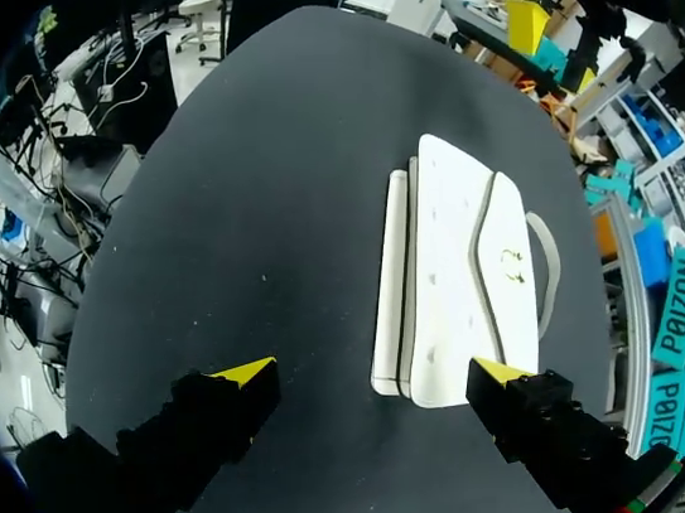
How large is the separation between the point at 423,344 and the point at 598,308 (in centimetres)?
39.7

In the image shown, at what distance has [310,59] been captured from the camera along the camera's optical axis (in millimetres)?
301

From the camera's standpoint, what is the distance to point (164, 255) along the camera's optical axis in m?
0.176

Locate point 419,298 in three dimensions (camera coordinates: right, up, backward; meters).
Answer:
(0.045, -0.024, -0.151)

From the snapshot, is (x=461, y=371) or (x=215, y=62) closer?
(x=461, y=371)

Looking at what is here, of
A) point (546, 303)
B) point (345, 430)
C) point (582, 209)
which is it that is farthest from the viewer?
point (582, 209)

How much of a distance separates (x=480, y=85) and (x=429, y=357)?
0.535 metres

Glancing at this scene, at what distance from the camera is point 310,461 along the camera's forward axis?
0.148 metres

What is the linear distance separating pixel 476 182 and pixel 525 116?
1.405 ft

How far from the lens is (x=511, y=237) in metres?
0.189

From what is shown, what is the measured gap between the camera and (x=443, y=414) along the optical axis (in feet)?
0.591

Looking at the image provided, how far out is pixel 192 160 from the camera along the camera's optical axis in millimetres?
209

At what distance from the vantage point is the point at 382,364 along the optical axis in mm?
184

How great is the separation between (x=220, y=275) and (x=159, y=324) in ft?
0.203

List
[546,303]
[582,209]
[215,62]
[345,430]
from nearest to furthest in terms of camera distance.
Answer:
[345,430], [546,303], [582,209], [215,62]

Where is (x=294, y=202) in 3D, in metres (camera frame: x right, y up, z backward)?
(-0.040, 0.045, -0.217)

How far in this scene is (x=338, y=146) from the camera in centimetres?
24.9

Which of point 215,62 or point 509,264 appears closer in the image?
point 509,264

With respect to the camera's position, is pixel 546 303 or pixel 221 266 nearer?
pixel 221 266

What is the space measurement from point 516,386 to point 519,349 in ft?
0.417

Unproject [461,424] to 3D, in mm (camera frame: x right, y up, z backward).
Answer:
(98, -145, -179)

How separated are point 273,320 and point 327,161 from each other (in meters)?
0.149

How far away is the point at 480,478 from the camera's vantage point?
16.1cm
